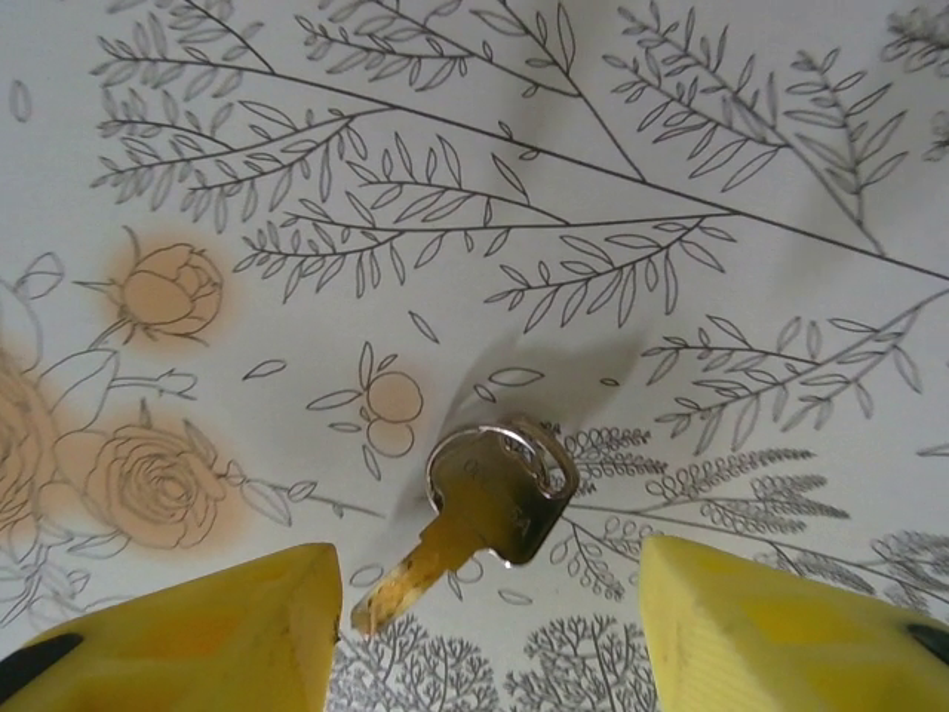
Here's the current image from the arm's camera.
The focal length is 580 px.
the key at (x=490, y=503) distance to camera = 0.101 meters
